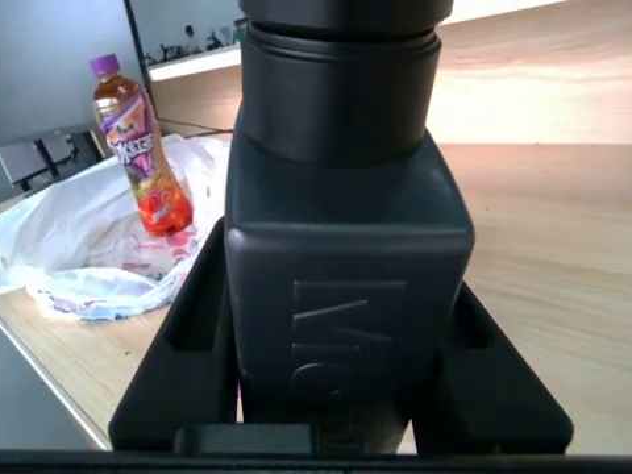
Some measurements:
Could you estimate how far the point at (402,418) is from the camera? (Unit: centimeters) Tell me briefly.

The z-distance from the camera to the point at (402,418) is 9 cm.

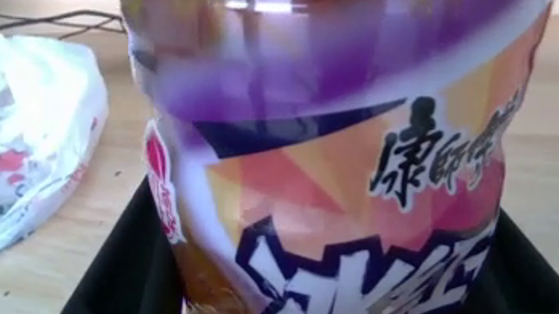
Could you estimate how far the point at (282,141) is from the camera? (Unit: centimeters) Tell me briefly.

The z-distance from the camera to the point at (282,141) is 7 cm.

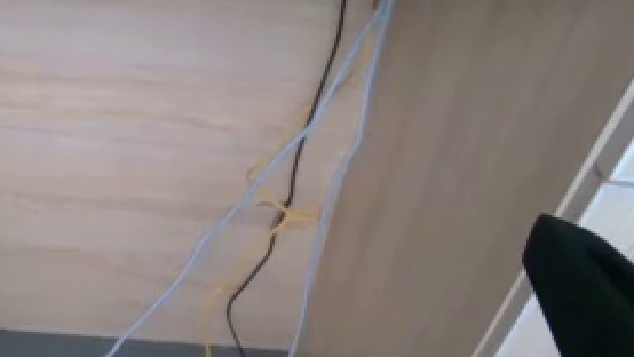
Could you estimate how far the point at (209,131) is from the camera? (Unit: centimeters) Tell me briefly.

The z-distance from the camera to the point at (209,131) is 100 cm.

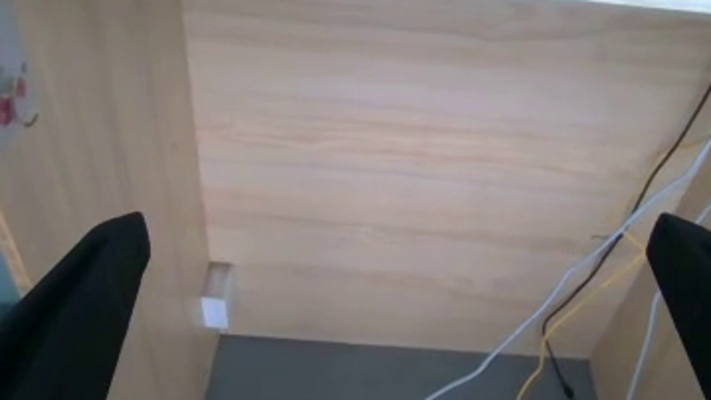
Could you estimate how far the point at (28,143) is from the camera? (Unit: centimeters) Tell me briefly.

The z-distance from the camera to the point at (28,143) is 43 cm.

